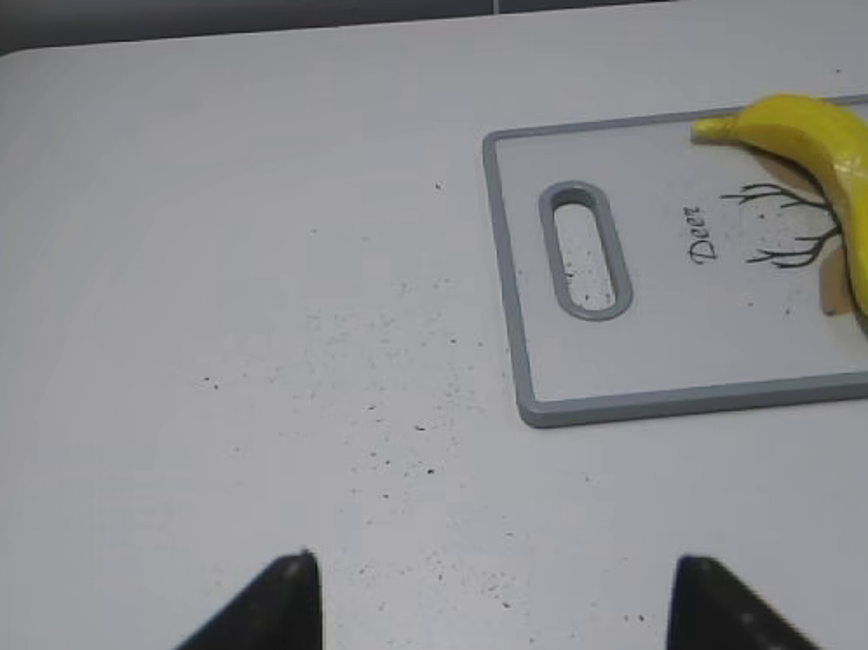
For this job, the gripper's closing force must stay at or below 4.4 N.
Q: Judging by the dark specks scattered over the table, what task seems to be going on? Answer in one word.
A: Cleaning
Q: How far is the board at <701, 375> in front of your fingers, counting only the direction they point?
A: Approximately 28.5 cm
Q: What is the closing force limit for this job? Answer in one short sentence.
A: The closing force limit is 4.4 N.
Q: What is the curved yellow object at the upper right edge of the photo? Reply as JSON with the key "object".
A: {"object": "banana"}
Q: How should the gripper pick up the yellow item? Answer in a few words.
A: Gently, without squeezing hard
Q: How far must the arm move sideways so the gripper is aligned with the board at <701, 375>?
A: 10.2 cm right
